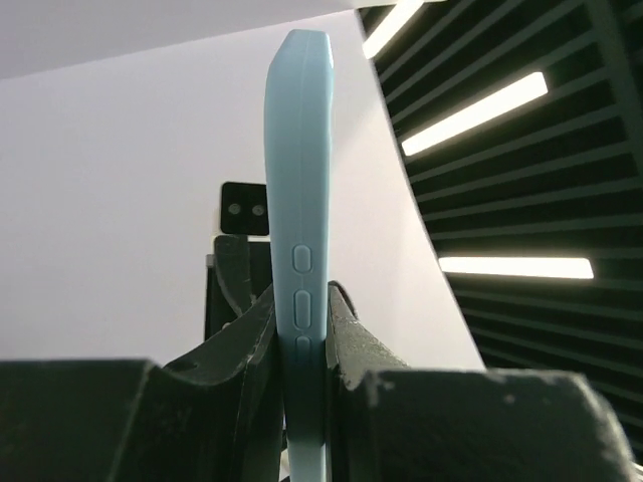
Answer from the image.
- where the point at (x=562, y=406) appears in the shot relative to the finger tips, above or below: below
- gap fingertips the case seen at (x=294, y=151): 0.085 m
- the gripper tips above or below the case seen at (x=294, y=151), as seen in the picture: below
